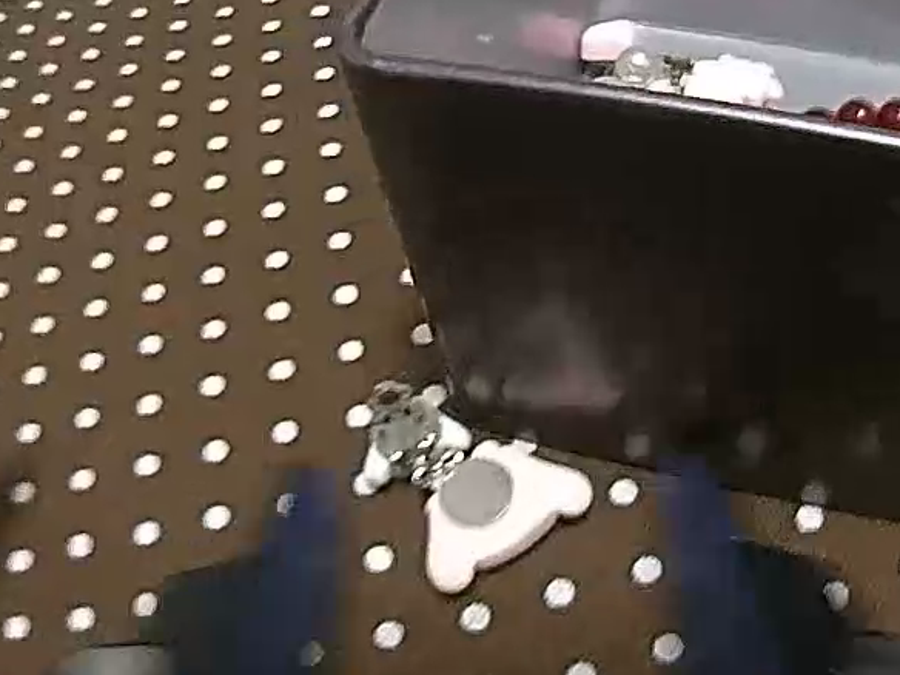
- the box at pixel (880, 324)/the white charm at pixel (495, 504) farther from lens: The white charm
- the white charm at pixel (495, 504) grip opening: 2.1 centimetres
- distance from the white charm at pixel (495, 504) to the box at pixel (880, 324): 5.9 centimetres
